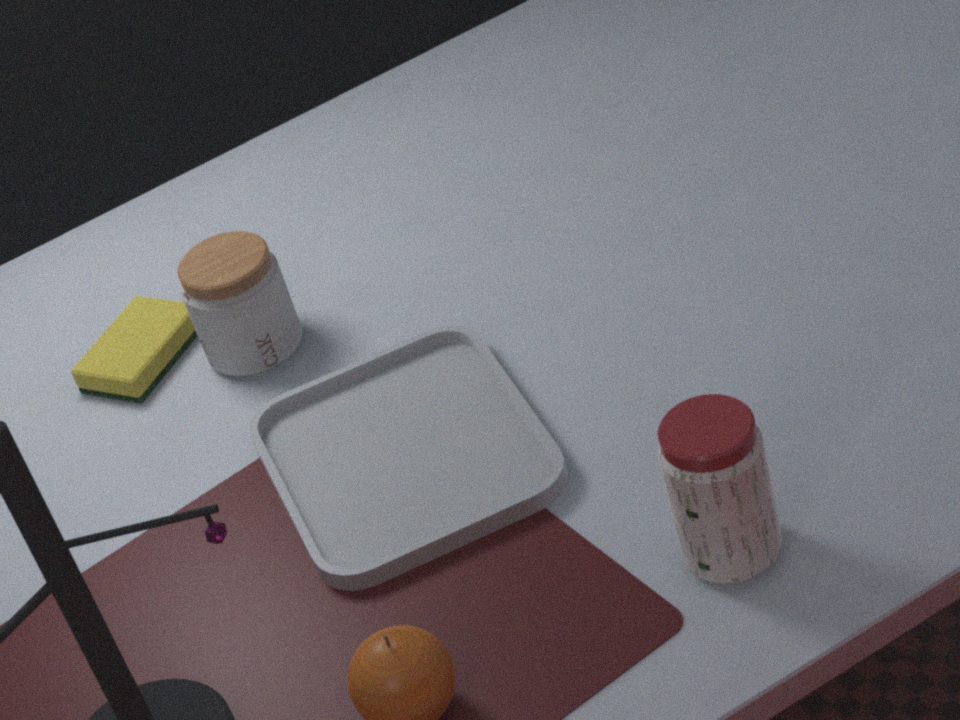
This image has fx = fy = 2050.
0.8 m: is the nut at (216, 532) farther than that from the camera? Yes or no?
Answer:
Yes
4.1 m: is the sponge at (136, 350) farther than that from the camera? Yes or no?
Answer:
No
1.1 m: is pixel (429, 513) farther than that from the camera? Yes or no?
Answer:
Yes
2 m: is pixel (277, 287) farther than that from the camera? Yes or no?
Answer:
No
